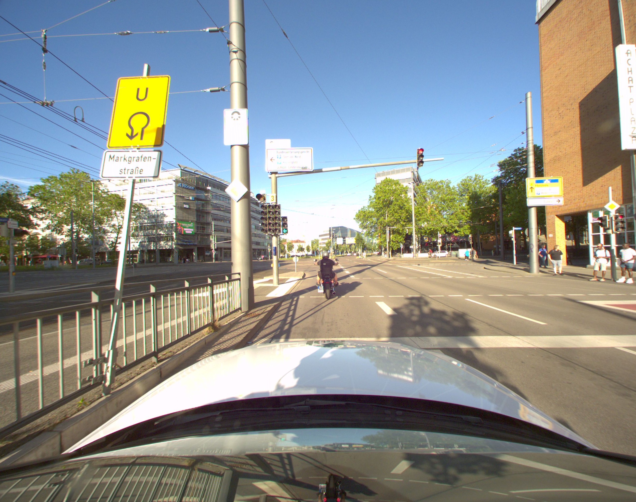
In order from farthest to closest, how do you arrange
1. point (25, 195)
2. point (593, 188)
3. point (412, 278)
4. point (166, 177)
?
1. point (25, 195)
2. point (593, 188)
3. point (412, 278)
4. point (166, 177)

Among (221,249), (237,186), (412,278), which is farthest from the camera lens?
(221,249)

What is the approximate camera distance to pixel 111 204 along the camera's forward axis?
166 ft

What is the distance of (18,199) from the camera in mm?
38447

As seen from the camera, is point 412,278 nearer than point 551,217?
Yes

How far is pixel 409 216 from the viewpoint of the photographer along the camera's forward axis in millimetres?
61745

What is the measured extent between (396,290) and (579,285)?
8.12m

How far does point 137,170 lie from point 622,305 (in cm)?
1111

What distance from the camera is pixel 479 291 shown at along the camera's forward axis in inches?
359

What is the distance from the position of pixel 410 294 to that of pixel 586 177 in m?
17.5

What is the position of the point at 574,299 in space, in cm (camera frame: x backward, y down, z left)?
(-736, 152, -778)

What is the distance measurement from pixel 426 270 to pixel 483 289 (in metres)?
9.83

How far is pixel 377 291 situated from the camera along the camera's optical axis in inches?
366

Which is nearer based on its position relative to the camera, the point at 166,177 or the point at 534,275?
the point at 166,177

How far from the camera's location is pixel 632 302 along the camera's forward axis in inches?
271

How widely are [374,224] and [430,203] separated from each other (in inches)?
589

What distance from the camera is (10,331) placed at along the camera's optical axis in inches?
195

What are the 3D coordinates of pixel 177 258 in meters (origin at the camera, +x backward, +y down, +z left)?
(-62.21, 2.40, 37.81)

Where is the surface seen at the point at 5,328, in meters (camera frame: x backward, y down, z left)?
(-5.11, 1.67, 6.82)

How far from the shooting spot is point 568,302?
269 inches

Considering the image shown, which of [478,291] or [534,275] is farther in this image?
[534,275]

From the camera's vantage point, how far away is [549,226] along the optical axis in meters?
18.6

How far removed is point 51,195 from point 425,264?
65.9 meters
